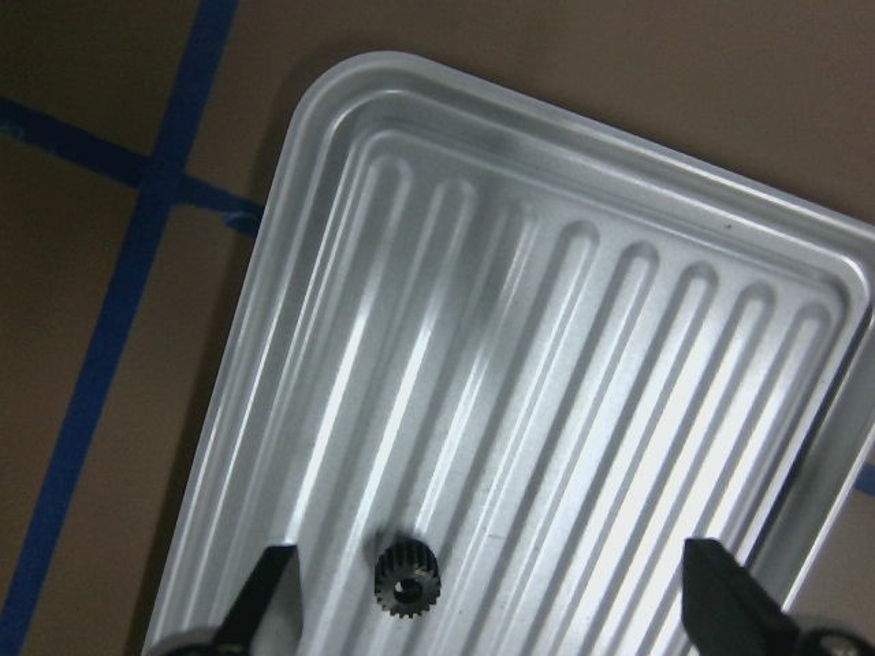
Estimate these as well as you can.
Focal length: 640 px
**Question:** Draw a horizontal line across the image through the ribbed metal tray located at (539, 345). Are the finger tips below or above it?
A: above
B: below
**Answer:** B: below

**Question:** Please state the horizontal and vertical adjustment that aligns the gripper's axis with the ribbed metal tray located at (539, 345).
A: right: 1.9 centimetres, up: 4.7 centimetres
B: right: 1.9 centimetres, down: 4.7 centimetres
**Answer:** A: right: 1.9 centimetres, up: 4.7 centimetres

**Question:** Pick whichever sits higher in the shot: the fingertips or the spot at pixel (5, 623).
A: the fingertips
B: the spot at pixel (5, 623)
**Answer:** A: the fingertips

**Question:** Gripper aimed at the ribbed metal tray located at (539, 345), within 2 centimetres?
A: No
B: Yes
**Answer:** A: No

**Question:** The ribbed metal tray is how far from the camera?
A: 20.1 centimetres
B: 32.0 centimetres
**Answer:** A: 20.1 centimetres

